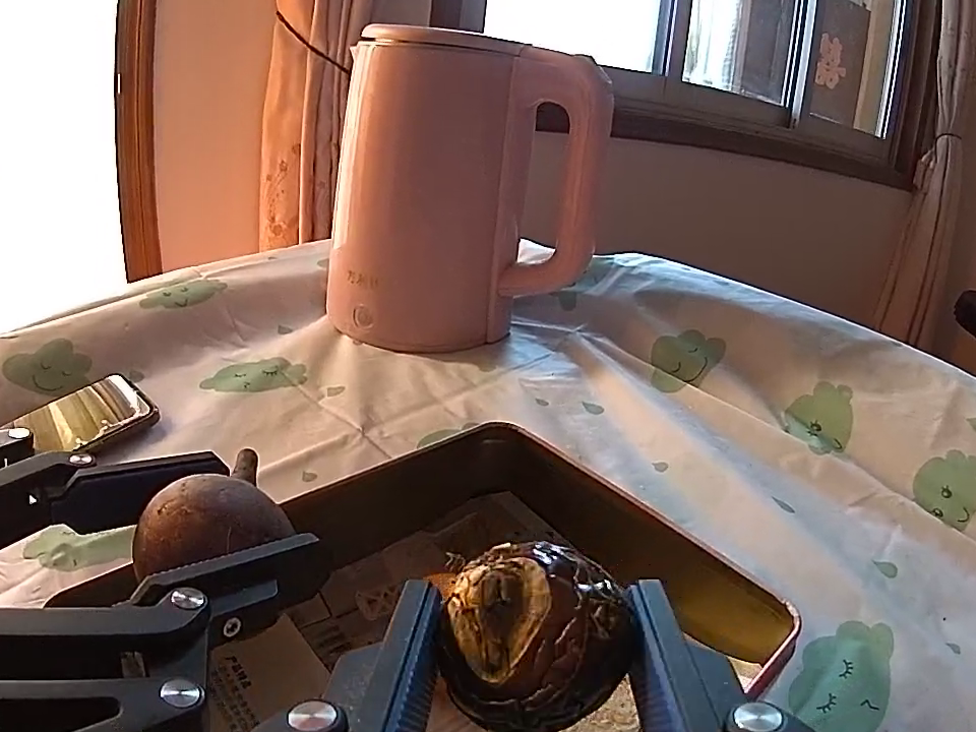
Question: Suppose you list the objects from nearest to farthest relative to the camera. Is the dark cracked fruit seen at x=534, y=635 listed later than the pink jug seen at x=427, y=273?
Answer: no

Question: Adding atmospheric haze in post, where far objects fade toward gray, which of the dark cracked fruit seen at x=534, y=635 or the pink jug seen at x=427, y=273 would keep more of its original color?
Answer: the dark cracked fruit

